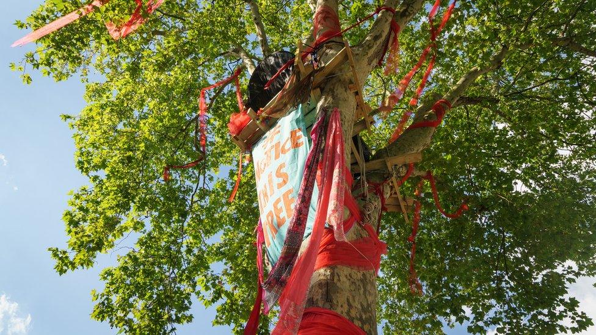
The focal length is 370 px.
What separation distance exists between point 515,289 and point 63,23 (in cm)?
904

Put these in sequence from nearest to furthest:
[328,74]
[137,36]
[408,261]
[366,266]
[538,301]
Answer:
[366,266] → [328,74] → [538,301] → [408,261] → [137,36]

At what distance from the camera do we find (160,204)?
8461mm

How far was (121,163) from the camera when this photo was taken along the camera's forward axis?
27.7ft

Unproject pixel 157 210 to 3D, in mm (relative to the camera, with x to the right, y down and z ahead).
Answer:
(-3221, 996, 8445)

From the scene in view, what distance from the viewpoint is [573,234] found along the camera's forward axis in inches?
259

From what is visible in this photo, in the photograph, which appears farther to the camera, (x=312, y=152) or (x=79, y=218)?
(x=79, y=218)

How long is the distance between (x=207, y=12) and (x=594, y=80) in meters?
8.69

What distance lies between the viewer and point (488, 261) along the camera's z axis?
22.7 ft

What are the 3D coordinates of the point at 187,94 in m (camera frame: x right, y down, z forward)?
(-2.76, -1.81, 9.14)

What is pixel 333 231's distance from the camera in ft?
10.4

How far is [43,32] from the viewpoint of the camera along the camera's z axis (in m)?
5.82

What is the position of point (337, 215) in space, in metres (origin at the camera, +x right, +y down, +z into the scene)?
(0.31, 0.38, 2.87)

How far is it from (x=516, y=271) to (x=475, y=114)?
4408 millimetres

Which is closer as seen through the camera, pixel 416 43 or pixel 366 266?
pixel 366 266

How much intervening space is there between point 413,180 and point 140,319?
554 cm

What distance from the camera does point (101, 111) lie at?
948 centimetres

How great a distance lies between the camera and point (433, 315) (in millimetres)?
6535

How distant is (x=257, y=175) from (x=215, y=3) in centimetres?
695

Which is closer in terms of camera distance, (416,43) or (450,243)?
(450,243)

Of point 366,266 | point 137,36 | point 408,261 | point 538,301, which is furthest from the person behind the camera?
point 137,36

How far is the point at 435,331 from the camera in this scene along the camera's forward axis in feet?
24.8

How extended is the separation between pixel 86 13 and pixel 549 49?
8364 millimetres
